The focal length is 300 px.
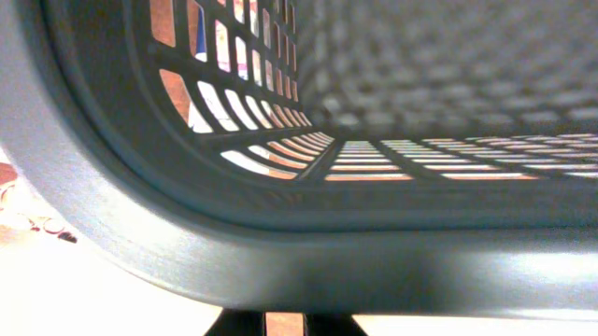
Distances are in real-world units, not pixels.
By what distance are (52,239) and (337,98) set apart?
0.381 metres

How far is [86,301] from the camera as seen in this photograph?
1.248 feet

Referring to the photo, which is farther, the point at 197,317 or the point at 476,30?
the point at 197,317

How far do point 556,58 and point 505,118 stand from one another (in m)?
0.066

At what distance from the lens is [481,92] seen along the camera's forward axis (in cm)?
29.4

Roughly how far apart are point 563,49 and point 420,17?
5.18 inches

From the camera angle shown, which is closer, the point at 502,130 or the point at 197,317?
the point at 502,130

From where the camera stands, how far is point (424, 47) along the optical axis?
0.294 m

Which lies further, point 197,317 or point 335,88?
point 197,317

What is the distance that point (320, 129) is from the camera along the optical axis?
31.5cm

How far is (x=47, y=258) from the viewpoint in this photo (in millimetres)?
380

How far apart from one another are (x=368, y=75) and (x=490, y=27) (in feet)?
0.388

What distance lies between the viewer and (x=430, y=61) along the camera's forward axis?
0.296 m

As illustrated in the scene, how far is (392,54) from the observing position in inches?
11.78

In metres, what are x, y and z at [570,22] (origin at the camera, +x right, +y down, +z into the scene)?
(0.243, -0.131, 0.270)

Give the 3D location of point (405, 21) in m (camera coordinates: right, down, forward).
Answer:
(0.102, -0.143, 0.291)

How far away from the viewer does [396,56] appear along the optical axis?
0.299m

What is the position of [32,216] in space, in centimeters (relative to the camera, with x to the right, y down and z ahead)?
(-31.4, 5.6, 35.2)

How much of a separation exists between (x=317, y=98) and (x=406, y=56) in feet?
0.318

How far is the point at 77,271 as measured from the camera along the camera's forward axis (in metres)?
0.379

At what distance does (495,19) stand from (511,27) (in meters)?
0.016
